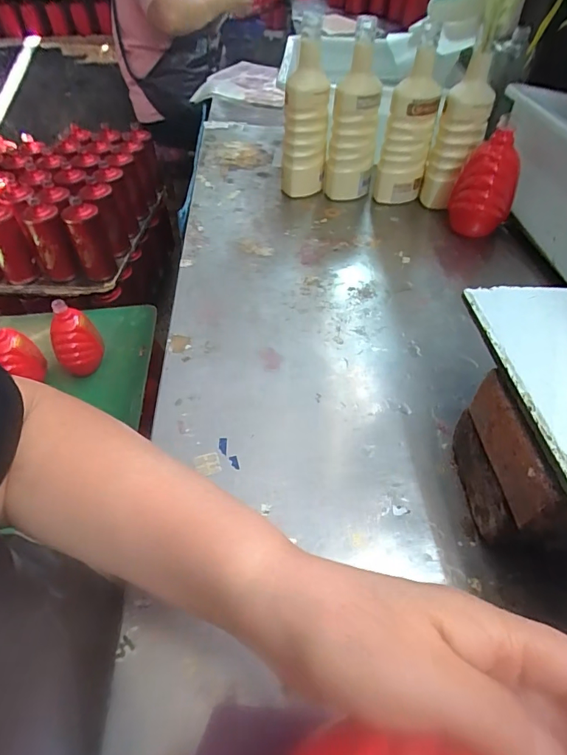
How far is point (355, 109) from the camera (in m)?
0.679
